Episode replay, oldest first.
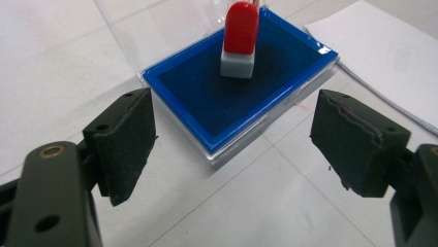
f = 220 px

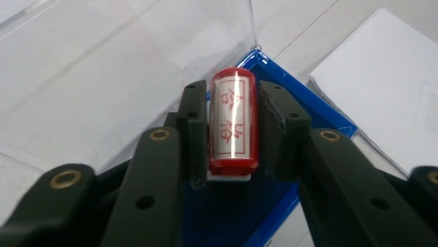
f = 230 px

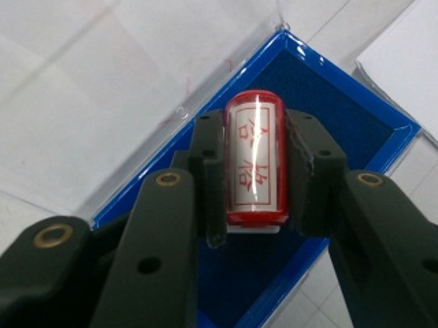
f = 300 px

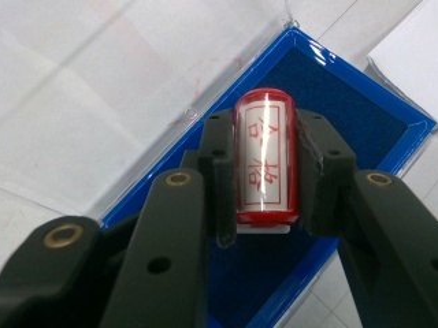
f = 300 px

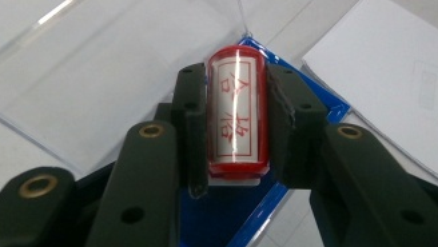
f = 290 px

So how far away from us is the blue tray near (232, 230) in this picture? 15.5 cm
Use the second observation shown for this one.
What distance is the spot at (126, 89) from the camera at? 16.3 cm
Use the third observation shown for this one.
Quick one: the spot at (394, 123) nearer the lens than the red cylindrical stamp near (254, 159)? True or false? False
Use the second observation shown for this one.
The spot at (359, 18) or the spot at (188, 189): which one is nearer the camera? The spot at (188, 189)
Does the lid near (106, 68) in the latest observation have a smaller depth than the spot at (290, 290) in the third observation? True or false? False
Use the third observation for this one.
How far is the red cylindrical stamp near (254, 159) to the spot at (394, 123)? 7.7 cm
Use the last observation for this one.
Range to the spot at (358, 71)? 20.3 cm
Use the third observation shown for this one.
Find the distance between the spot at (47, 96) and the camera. 16.7 cm
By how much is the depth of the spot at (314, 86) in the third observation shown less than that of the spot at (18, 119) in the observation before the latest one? 3.1 cm
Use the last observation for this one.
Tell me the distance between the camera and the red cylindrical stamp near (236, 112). 10.2 cm
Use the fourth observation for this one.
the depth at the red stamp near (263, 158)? 10.1 cm
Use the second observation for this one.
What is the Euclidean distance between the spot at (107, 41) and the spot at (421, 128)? 23.1 cm
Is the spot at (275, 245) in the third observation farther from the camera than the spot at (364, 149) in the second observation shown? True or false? False
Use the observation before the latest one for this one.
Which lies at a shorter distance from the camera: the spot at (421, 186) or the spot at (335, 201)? The spot at (335, 201)
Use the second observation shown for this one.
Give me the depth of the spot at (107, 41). 17.5 cm
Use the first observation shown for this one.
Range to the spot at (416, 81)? 18.2 cm
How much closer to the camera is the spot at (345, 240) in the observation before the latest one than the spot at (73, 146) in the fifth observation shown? 10.2 cm
